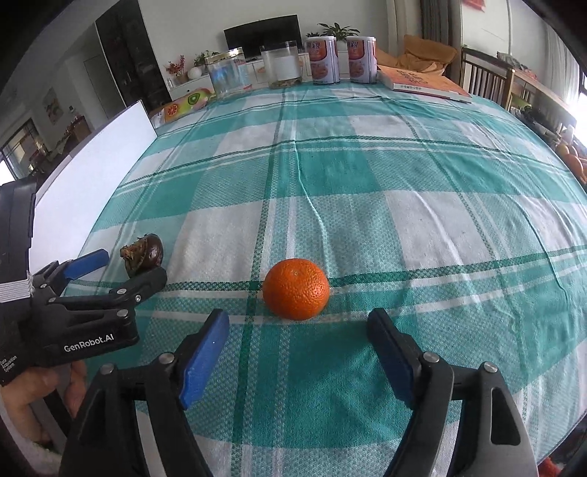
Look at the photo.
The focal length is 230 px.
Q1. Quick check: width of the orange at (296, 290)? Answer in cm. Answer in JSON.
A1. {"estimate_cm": 3.5}

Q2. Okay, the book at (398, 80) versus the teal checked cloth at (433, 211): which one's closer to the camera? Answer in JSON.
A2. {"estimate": "teal checked cloth"}

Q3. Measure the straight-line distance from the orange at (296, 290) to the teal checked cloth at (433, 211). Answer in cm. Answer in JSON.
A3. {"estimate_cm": 13.0}

